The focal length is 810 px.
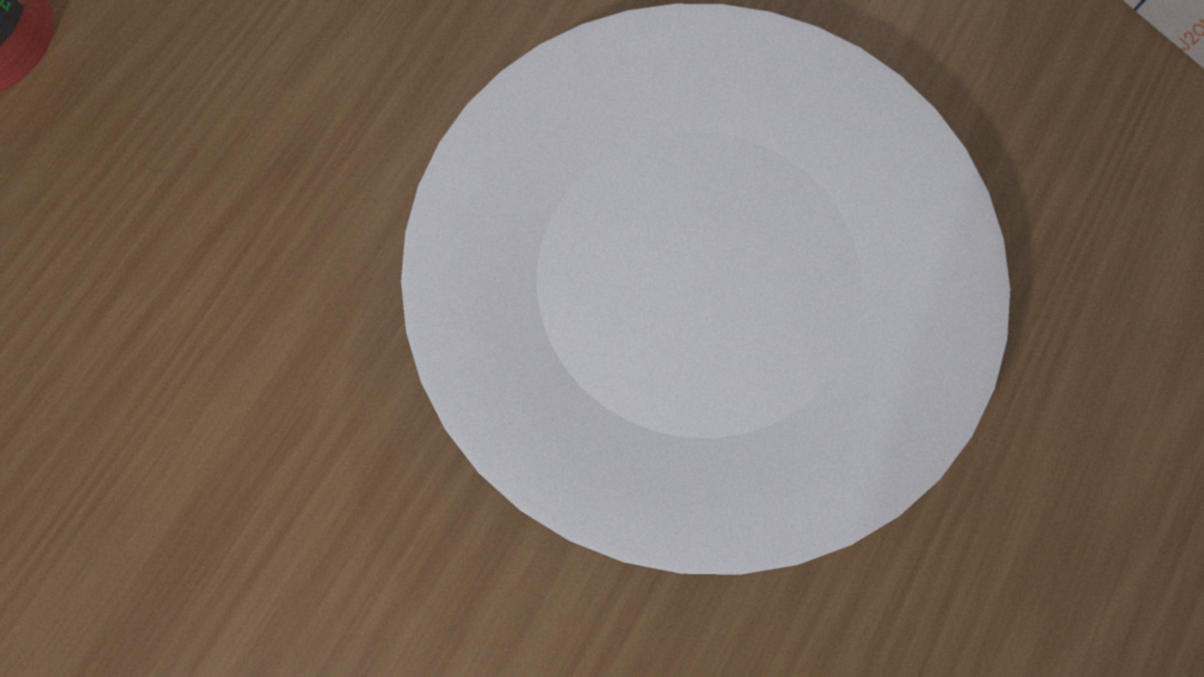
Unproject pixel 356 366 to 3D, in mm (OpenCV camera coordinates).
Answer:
(-78, 9, 259)

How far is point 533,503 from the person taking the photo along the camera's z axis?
22.9 centimetres

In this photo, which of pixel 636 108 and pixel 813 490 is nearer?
pixel 813 490

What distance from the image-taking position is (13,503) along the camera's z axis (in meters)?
0.25

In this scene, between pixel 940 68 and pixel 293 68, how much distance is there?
9.03 inches

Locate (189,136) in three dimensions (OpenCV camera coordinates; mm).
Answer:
(-143, -70, 282)

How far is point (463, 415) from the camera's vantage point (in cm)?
23.7

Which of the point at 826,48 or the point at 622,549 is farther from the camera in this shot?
the point at 826,48

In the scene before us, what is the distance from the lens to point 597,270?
0.26 meters

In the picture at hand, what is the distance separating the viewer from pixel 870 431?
0.24m

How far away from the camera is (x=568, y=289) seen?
26.2 centimetres

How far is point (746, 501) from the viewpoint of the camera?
235 millimetres

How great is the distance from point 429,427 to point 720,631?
107mm

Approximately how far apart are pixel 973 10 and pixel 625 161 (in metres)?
0.14

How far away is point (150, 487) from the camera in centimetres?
24.9

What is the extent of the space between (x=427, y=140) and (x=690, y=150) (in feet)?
0.30

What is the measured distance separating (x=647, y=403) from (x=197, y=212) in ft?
0.54

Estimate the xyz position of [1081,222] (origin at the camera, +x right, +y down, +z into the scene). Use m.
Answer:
(0.160, -0.039, 0.272)

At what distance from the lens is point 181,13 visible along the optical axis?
0.969 ft

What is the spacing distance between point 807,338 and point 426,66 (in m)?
0.16

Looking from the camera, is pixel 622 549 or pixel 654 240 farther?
pixel 654 240
